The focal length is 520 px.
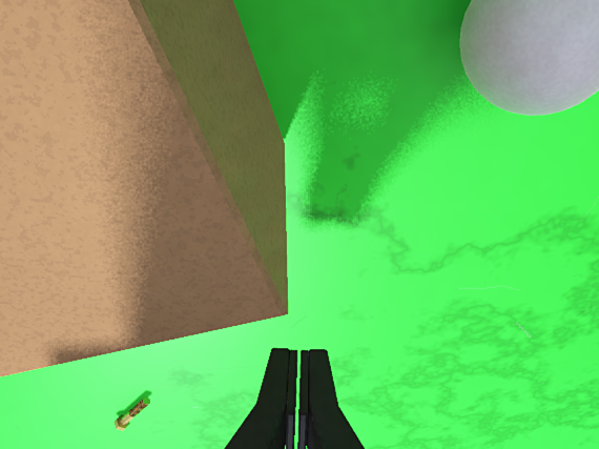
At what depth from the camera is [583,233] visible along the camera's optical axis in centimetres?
14.2

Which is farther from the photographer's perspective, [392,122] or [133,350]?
[133,350]

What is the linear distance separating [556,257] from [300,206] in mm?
76

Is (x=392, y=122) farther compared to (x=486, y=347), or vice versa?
(x=486, y=347)

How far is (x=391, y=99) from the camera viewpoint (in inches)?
4.48

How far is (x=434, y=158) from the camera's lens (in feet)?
0.408

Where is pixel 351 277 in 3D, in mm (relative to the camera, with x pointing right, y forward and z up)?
(15, 150, -15)

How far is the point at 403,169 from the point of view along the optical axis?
126 mm

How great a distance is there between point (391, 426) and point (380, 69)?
0.497 ft

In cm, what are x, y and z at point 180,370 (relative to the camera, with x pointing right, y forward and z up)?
(-4.0, 17.8, -4.9)

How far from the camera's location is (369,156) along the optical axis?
0.123 metres

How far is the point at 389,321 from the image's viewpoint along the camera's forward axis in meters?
0.164

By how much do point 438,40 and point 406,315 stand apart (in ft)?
0.288

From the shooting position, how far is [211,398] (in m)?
0.189

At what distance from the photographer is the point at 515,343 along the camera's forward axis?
17.5 cm

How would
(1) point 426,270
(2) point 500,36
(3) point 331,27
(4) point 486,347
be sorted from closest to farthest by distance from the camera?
(2) point 500,36 → (3) point 331,27 → (1) point 426,270 → (4) point 486,347

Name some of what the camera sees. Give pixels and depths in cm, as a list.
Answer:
- bolt (130, 414): 18.8 cm
- bulb (546, 37): 7.9 cm

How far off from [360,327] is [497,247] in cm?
4.9
